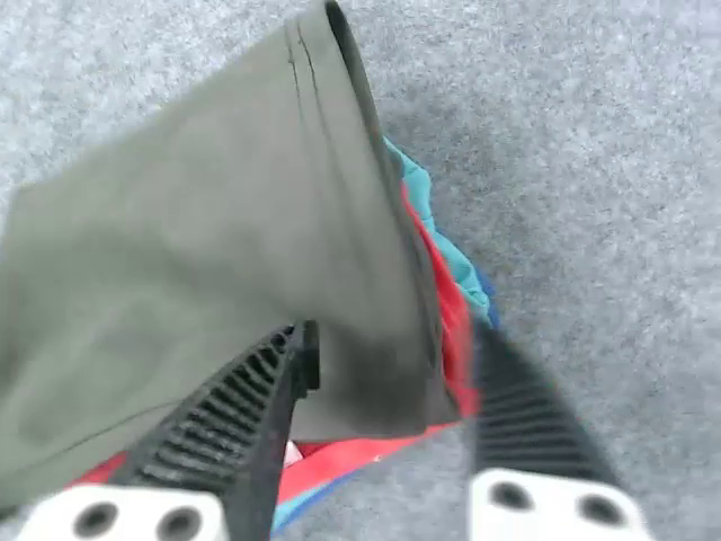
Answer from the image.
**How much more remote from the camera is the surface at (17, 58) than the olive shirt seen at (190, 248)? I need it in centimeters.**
9.5 cm farther.

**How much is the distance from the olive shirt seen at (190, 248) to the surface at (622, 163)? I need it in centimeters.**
About 20.6 cm.

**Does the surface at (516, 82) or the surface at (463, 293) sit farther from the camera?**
The surface at (516, 82), I'd say.

